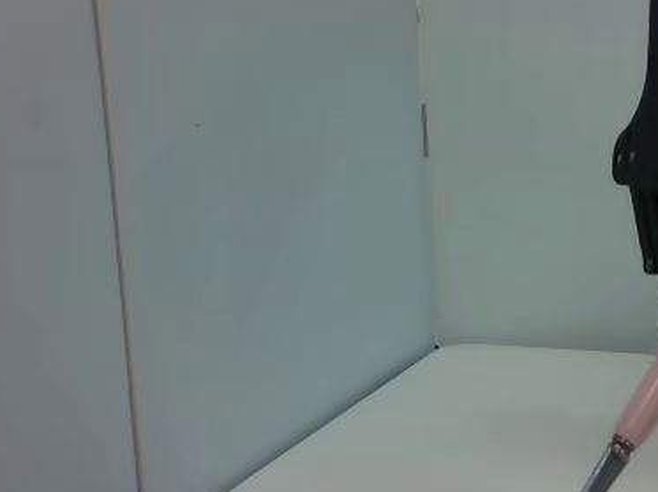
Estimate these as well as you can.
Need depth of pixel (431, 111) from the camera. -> 86 cm
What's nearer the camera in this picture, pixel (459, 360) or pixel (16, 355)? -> pixel (16, 355)
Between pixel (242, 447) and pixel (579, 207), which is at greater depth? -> pixel (579, 207)
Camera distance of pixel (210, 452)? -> 60 cm
